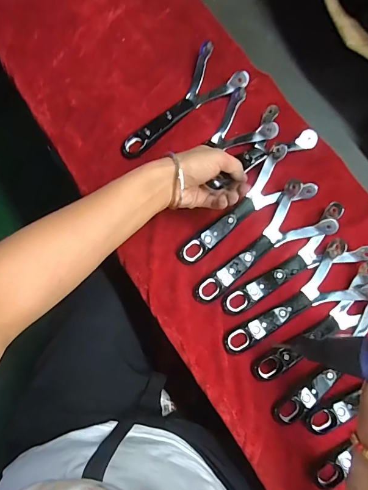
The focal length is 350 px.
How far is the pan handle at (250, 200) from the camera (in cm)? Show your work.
Edge pixels: (178, 259), (310, 184)
True size across the line of sight: about 20.3 cm
Size in the image = sqrt((310 - 178)^2 + (259 - 184)^2) = 152 px
Depth = focal length * true size / size in the image = 350 * 20.3 / 152 = 46.7 cm
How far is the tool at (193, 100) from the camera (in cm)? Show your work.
Edge pixels: (213, 45), (121, 154)
True size across the line of sight: about 20.4 cm
Size in the image = sqrt((213 - 121)^2 + (154 - 45)^2) = 143 px
Depth = focal length * true size / size in the image = 350 * 20.4 / 143 = 49.9 cm
